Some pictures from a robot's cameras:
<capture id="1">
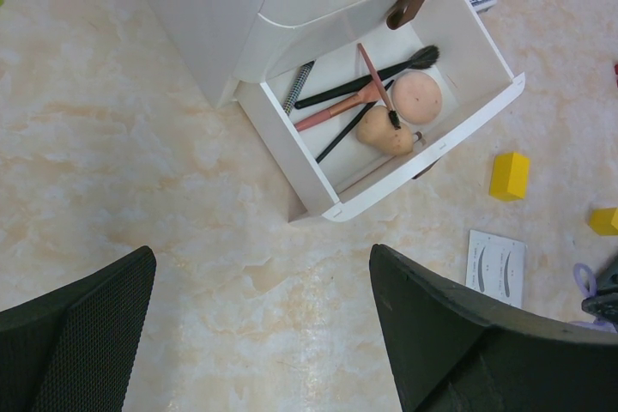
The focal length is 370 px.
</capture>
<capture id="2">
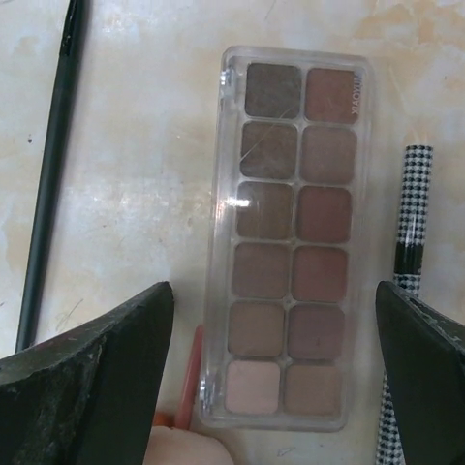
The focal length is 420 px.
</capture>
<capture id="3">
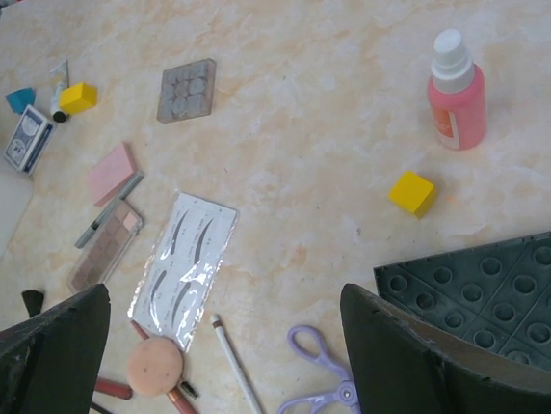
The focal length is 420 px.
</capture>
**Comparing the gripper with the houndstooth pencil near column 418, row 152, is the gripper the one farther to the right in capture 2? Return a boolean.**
False

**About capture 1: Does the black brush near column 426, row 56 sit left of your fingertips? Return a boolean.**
False

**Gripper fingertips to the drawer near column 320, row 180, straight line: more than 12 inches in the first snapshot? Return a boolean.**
False

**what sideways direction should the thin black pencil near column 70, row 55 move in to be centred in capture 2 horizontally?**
right

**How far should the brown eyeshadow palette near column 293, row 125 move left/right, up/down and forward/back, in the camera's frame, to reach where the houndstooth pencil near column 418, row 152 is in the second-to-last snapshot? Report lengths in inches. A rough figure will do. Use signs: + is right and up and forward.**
[+2, +0, +0]

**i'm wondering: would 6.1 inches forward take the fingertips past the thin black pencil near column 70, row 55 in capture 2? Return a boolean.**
True

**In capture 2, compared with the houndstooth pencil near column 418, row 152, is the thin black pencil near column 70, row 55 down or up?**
up

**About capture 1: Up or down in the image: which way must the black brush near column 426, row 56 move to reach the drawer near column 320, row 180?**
down

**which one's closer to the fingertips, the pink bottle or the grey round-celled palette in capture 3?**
pink bottle

